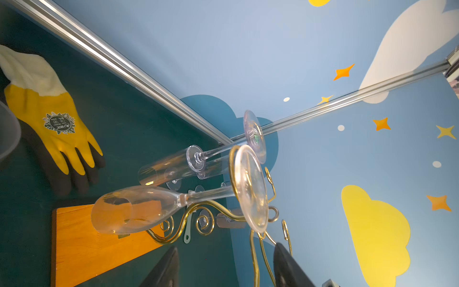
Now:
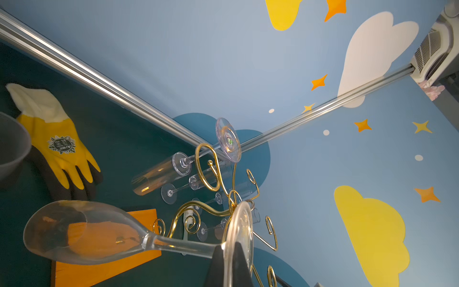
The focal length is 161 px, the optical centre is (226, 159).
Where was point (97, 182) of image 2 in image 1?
[99, 167]
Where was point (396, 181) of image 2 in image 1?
[407, 186]
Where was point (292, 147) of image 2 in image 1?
[302, 140]
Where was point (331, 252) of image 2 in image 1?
[331, 249]
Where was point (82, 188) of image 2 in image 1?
[83, 173]
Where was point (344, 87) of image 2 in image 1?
[369, 80]
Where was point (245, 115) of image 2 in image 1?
[257, 102]
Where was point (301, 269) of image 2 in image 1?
[299, 261]
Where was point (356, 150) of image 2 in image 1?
[370, 150]
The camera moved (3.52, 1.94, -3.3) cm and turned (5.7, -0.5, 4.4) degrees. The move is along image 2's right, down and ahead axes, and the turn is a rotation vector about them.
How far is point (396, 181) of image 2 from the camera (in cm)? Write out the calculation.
In image 1: (407, 186)
Lens distortion: small
Corrected for the turn = (407, 186) rotated by (-5.7, 0.5, -4.4) degrees = (416, 189)
Shift in x = 416 − 396 = 20 px
Pixels from centre = 416 − 226 = 190 px
Depth = (focal length × move right − pixels from centre × move ahead) / shift = (161 × 3.52 − 190 × (-3.3)) / 20 = (566.72 − (-627)) / 20 = 1193.72 / 20 = 59.7 cm
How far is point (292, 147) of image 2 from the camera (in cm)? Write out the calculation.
In image 1: (302, 140)
Lens distortion: small
Corrected for the turn = (302, 140) rotated by (-5.7, 0.5, -4.4) degrees = (302, 150)
Shift in x = 302 − 292 = 10 px
Pixels from centre = 302 − 226 = 76 px
Depth = (focal length × move right − pixels from centre × move ahead) / shift = (161 × 3.52 − 76 × (-3.3)) / 10 = (566.72 − (-250.8)) / 10 = 817.52 / 10 = 81.8 cm
